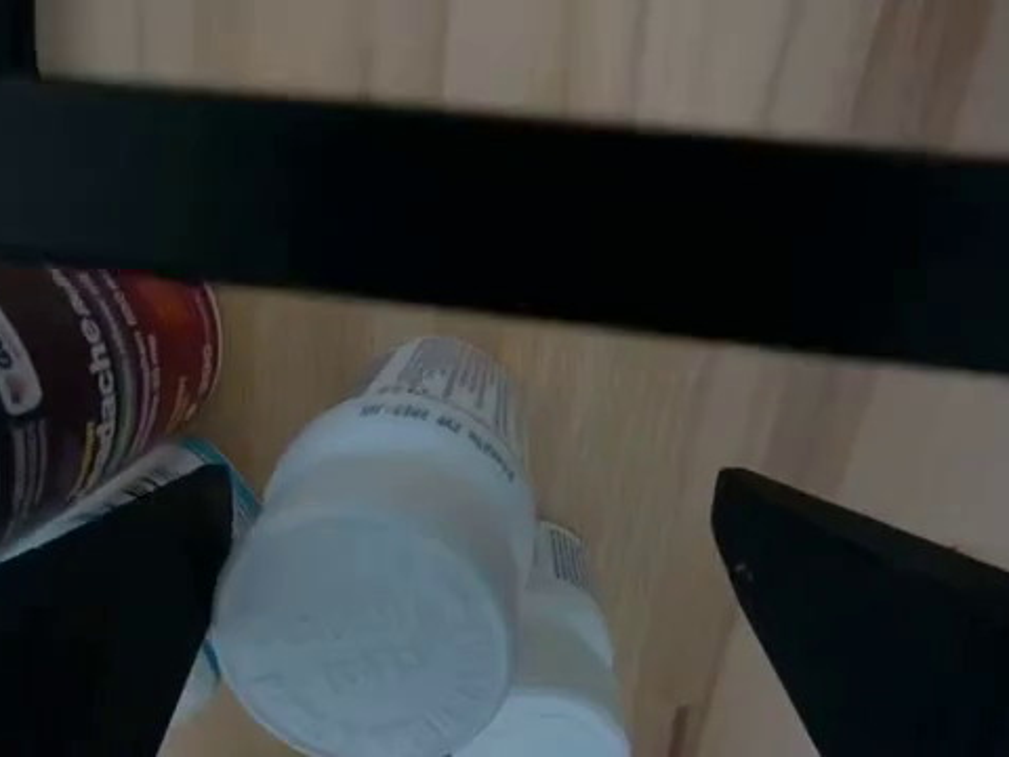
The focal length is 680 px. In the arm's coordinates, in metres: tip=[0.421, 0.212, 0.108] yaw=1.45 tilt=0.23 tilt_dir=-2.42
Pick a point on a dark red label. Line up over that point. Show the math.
Dark red label: at (1, 400)
Spot straight below the gripper: (489, 503)
Gap right in the picture ~ -0.067 m
Gap up in the picture ~ 0.019 m
Picture right, in the arm's axes = (cos(yaw), sin(yaw)) = (cos(1.45), sin(1.45)) = (0.121, 0.993)
Picture up, in the arm's axes = (-sin(yaw), cos(yaw)) = (-0.993, 0.121)
Move = gap right * picture right + gap up * picture up = -0.067 * (0.121, 0.993) + 0.019 * (-0.993, 0.121) = (-0.027, -0.064) m
Goal = tip + move = (0.421, 0.212) + (-0.027, -0.064) = (0.394, 0.148) m
Distance to move = sqrt((-0.027)**2 + (-0.064)**2) = 0.069 m
Lined up before moving (within 0.02 m)? 0.069 >= 0.02, so no
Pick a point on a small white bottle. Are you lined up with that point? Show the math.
Small white bottle: at (362, 617)
Spot straight below the gripper: (489, 503)
Gap right in the picture ~ -0.014 m
Gap up in the picture ~ -0.008 m
Picture right, in the arm's axes = (cos(yaw), sin(yaw)) = (cos(1.45), sin(1.45)) = (0.121, 0.993)
Picture up, in the arm's axes = (-sin(yaw), cos(yaw)) = (-0.993, 0.121)
Move = gap right * picture right + gap up * picture up = -0.014 * (0.121, 0.993) + (-0.008) * (-0.993, 0.121) = (0.006, -0.015) m
Goal = tip + move = (0.421, 0.212) + (0.006, -0.015) = (0.427, 0.197) m
Distance to move = sqrt(0.006**2 + (-0.015)**2) = 0.016 m
Lined up (within 0.02 m)? 0.016 < 0.02, so yes
